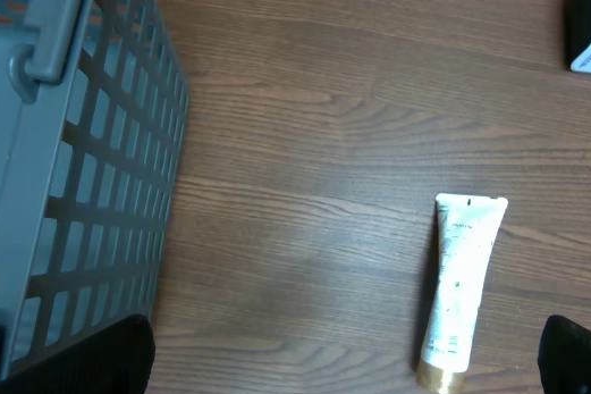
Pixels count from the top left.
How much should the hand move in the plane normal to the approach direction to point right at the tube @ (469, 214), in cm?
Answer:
right: 13.9; down: 11.2
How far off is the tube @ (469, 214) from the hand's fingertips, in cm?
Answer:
33.6
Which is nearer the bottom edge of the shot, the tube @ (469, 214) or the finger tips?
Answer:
the finger tips
